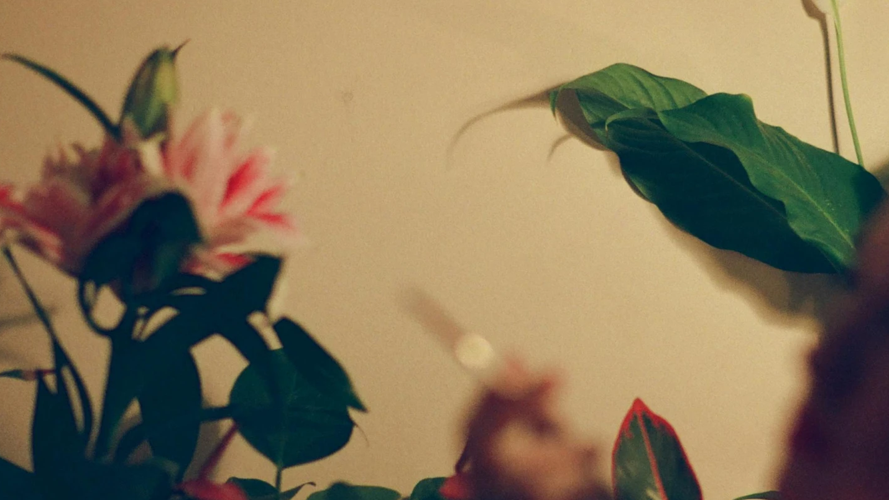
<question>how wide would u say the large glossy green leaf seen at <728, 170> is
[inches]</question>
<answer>~3.1 inches</answer>
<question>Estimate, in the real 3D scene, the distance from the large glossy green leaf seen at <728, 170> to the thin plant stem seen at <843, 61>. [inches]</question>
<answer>~4.6 inches</answer>
